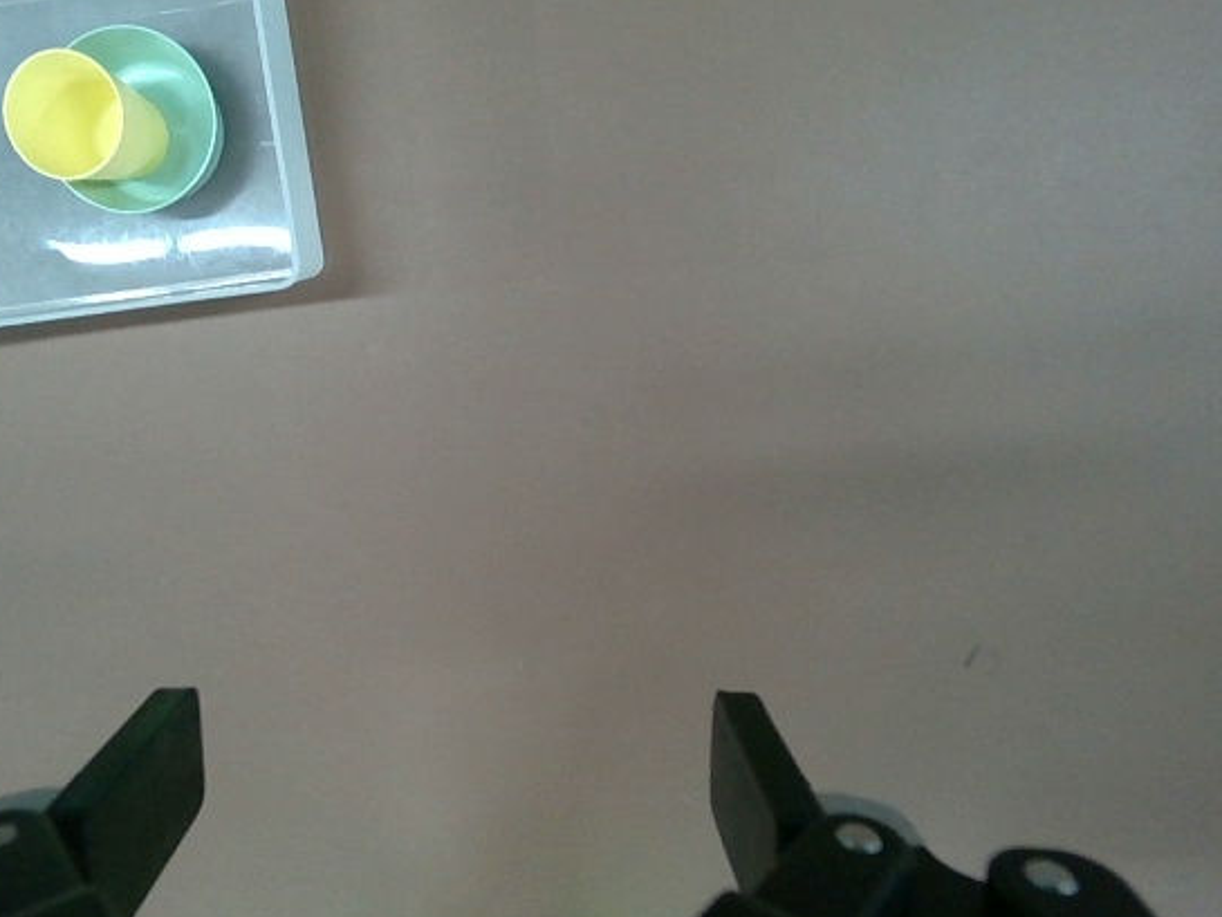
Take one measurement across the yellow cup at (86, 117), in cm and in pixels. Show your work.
Actual size ≈ 8.0 cm
Edges: (44, 174), (115, 79)
Apparent size = √((115 − 44)² + (174 − 79)²) = 119 px
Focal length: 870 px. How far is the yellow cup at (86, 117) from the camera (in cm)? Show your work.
Distance = focal length × actual size / apparent size = 870 × 8.0 / 119 = 58.5 cm
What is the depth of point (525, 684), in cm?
65.3
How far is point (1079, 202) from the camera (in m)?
0.59
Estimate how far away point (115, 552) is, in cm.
65.2
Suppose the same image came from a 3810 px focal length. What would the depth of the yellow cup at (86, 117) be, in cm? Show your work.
Distance = focal length × actual size / apparent size = 3810 × 8.0 / 119 = 256.1 cm
